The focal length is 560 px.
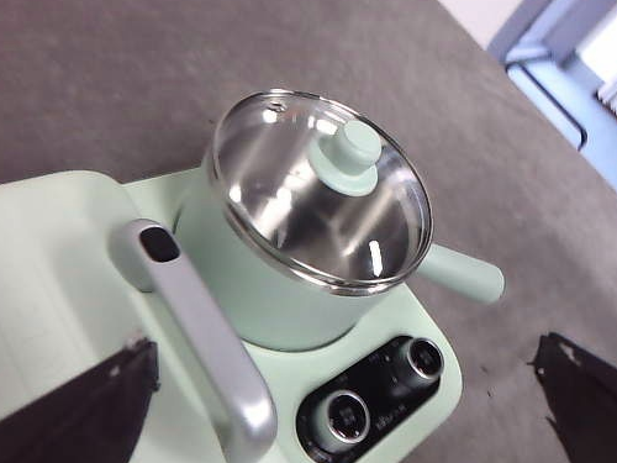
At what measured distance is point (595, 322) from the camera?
0.64 metres

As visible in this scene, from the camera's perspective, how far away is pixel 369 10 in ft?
2.80

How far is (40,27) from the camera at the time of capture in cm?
53.2

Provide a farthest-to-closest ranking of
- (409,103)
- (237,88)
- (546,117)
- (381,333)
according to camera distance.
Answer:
(546,117) → (409,103) → (237,88) → (381,333)

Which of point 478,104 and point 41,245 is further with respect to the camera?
point 478,104

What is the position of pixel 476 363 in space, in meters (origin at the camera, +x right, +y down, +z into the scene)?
(0.159, 0.125, 0.523)

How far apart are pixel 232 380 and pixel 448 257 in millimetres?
198

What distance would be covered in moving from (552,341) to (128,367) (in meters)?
0.08

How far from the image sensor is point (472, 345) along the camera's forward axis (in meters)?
0.53

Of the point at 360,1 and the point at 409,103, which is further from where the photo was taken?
the point at 360,1

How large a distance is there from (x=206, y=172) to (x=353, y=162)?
8.6 cm

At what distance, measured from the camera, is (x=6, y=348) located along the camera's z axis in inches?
11.01

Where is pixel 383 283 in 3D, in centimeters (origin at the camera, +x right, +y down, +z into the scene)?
(4.4, 3.1, 32.7)

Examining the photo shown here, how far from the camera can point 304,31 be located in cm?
73.4

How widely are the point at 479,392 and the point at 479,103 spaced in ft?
1.58

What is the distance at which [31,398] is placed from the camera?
272mm

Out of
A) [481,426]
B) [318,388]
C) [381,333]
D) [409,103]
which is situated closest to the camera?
[318,388]

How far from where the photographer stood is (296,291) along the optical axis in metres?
0.32

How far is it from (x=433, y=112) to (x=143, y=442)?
0.60 meters

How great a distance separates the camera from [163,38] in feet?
1.97

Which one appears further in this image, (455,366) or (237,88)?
(237,88)

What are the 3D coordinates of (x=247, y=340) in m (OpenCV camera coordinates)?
(-0.040, 0.071, 0.374)

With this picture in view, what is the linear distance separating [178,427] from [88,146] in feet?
0.91
